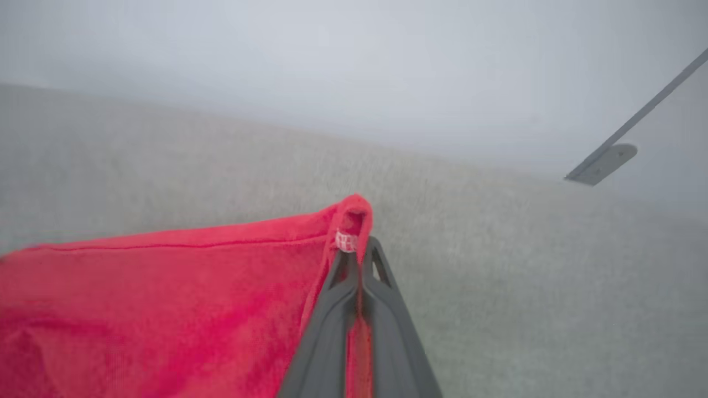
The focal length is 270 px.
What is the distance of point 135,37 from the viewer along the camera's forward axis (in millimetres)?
360

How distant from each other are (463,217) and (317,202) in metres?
0.13

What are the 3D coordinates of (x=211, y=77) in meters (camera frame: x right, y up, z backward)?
(-0.209, 0.178, -0.401)

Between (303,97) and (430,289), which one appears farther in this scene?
(303,97)

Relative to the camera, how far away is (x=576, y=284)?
0.21 meters

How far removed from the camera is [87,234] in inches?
8.90

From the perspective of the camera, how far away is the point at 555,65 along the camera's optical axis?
0.946 feet

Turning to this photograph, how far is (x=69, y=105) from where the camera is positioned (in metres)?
0.31

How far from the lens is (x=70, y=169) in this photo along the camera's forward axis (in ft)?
0.86

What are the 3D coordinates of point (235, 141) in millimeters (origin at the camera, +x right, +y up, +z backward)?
(-118, 57, -276)

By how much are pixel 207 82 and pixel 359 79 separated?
23.6 centimetres

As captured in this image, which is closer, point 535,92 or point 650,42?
point 650,42

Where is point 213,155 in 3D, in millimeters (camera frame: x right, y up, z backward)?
(-136, 41, -267)

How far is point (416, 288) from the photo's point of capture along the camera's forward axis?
0.668 feet

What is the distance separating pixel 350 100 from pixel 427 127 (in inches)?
4.73

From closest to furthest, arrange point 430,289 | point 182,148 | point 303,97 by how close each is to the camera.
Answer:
point 430,289 < point 182,148 < point 303,97

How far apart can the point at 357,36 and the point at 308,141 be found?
138mm

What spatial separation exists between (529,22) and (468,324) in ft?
0.93

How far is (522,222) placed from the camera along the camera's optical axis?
23.5cm

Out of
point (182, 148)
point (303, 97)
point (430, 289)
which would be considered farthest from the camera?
point (303, 97)

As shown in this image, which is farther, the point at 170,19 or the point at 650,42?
the point at 170,19

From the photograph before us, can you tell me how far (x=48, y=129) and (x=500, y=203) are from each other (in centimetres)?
48.6

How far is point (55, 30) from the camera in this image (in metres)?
0.37
